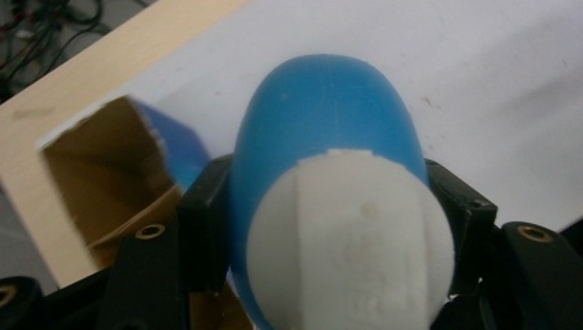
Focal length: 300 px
What distance separates the spot at (542, 80) from the spot at (492, 106)? Give it in cm. Answer: 7.8
the spot at (162, 61) vs the spot at (47, 307), which is further away Answer: spot at (162, 61)
For this image, is the spot at (492, 106) less than 28 centimeters away from the camera? Answer: No
Taking 19 centimeters as the threshold, is the spot at (542, 80) beyond it from the camera? Answer: Yes
Checking: how far is the spot at (162, 61) from the spot at (47, 307)? Give it in cm. Answer: 44.0
Find the distance between the spot at (517, 171) and the camera. Give it in cm. Answer: 40.5
